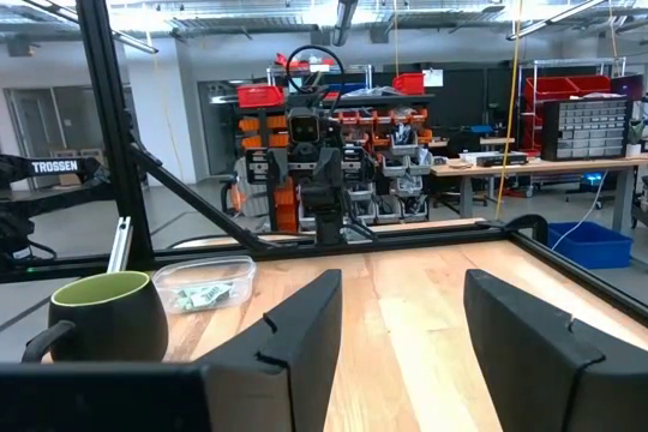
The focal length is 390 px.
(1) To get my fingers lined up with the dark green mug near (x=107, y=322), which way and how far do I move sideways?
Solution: Left by 252 mm.
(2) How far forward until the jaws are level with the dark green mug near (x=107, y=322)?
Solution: About 207 mm.
